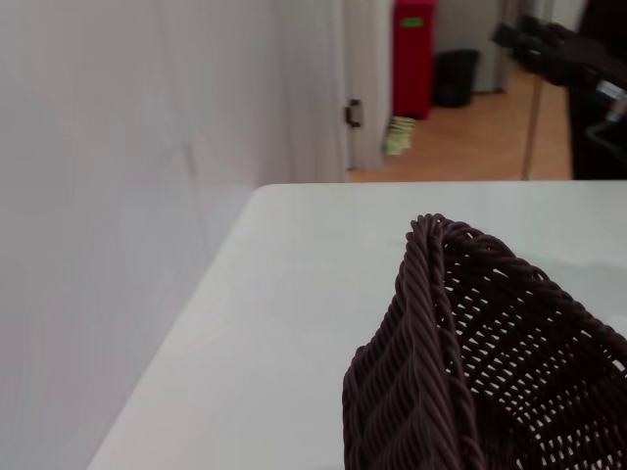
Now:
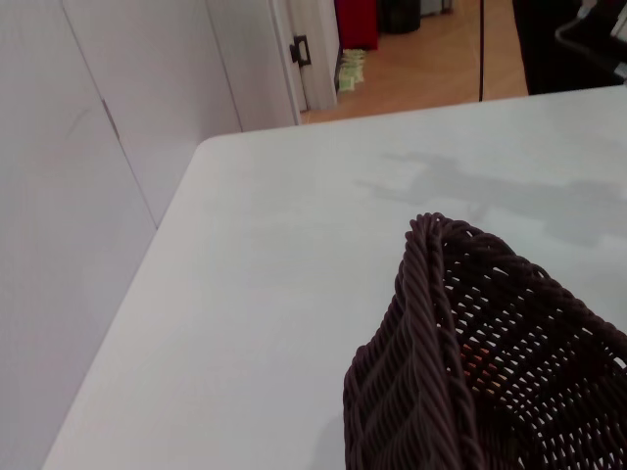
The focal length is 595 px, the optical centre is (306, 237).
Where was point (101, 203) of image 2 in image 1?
[169, 231]
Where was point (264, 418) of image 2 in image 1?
[292, 444]
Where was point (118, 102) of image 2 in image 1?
[194, 144]
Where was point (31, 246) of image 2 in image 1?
[111, 260]
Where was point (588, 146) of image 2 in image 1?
[621, 235]
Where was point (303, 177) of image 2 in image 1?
[349, 231]
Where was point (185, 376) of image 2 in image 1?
[224, 397]
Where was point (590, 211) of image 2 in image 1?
[617, 296]
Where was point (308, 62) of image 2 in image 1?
[359, 124]
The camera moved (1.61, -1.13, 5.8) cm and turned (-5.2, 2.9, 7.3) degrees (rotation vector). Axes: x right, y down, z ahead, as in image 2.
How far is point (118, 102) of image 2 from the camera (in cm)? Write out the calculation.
In image 1: (194, 144)
Lens distortion: small
Corrected for the turn = (194, 144) rotated by (5.2, -2.9, -7.3) degrees = (145, 104)
Shift in x = 145 - 118 = 27 px
Pixels from centre = 145 - 306 = -161 px
Depth = (focal length * move right - pixels from centre * move ahead) / shift = (595 * 1.61 - (-161) * 5.8) / 27 = (957.95 - (-933.8)) / 27 = 1891.75 / 27 = 70.1 cm
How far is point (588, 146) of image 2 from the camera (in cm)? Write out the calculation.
In image 1: (621, 235)
Lens distortion: small
Corrected for the turn = (621, 235) rotated by (5.2, -2.9, -7.3) degrees = (579, 144)
Shift in x = 579 - 588 = -9 px, too small to triangulate
Depth: about 72.7 cm
